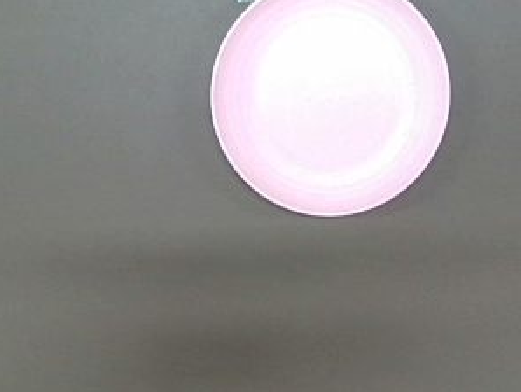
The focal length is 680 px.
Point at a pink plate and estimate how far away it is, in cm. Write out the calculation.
Position in the image: (331, 95)
Endpoints: (209, 84), (450, 107)
Apparent size = sqrt((450 - 209)**2 + (107 - 84)**2) = 242 px
True size ~ 20.0 cm
Distance from the camera = focal length * true size / apparent size = 680 * 20.0 / 242 = 56.2 cm
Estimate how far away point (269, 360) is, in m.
0.625
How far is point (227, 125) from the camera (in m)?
0.568
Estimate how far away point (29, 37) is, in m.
0.571
